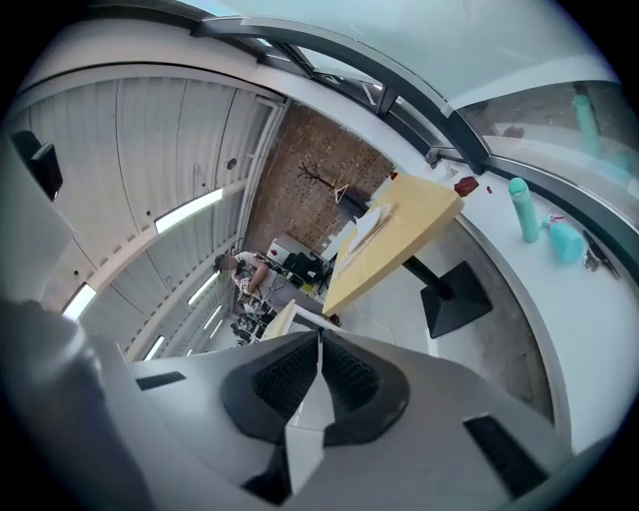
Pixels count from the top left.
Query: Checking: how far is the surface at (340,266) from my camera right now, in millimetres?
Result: Looks like 742 millimetres.
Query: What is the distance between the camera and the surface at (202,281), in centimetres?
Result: Maybe 366 centimetres.
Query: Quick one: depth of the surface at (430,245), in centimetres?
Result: The depth is 120 centimetres.
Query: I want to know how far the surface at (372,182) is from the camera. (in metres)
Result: I'd say 2.52 metres.
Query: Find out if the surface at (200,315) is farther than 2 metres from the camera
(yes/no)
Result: Yes
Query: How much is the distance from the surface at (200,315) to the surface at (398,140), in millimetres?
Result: ~6774 millimetres
